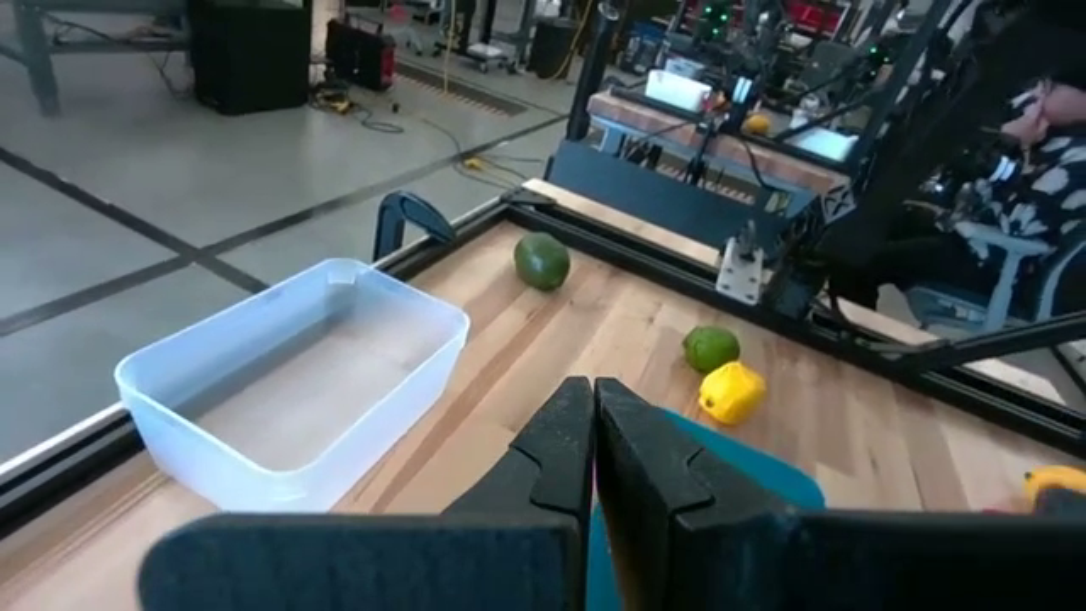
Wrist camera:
Prompt: Reading the photo left to right like a line of English text, do you come to the green lime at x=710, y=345 after or before the photo's centre?
Response: after

Prompt: Assuming grippers parked at each side edge of the image and the closer one picks things up, will the left gripper pick up the yellow fruit at x=733, y=387?
Response: no

